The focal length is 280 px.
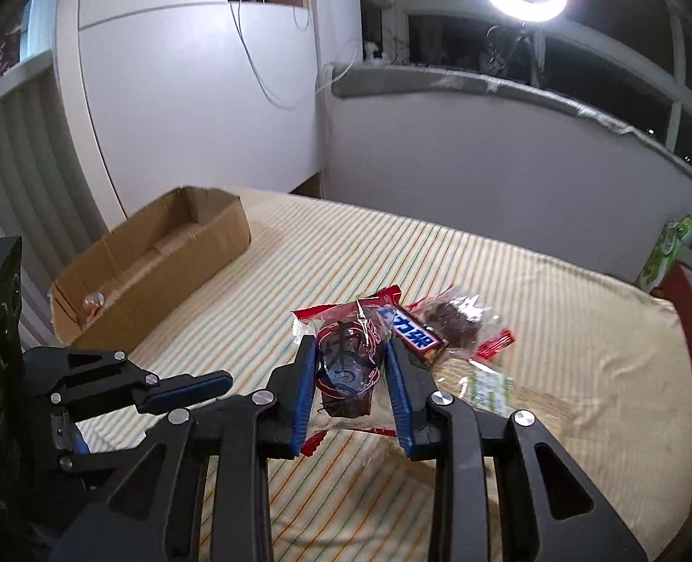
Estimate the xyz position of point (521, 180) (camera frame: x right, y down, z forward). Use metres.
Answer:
(0.448, -0.254, 0.579)

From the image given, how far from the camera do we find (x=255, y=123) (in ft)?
1.712

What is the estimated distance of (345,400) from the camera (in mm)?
106

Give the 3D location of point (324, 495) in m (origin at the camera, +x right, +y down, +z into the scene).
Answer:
(-0.013, 0.134, 0.137)

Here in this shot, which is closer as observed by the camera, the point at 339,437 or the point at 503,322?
the point at 339,437

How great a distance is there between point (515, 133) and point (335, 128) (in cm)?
49.4

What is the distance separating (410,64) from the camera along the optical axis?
1.064 metres

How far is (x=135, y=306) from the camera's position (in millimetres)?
204

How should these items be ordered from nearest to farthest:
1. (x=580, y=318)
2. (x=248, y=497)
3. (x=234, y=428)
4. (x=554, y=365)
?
(x=248, y=497) < (x=234, y=428) < (x=554, y=365) < (x=580, y=318)

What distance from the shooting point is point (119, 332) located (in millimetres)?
193

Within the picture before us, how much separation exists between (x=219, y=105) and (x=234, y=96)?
1.75 inches

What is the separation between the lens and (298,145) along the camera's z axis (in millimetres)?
682

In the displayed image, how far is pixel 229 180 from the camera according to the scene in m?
0.520

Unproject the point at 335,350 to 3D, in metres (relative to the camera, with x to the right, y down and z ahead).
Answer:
(-0.004, 0.028, 0.112)

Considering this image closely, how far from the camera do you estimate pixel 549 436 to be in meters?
0.057

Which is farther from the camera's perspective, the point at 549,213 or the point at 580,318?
the point at 549,213

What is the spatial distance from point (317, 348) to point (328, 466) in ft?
0.322

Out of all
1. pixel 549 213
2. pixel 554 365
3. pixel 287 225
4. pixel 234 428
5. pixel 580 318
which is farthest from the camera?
pixel 549 213

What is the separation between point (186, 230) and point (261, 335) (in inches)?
9.45

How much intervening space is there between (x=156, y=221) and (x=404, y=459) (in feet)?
1.375

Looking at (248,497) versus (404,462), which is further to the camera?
(404,462)

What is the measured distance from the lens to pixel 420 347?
0.640 feet

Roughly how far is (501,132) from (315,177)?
22.01 inches
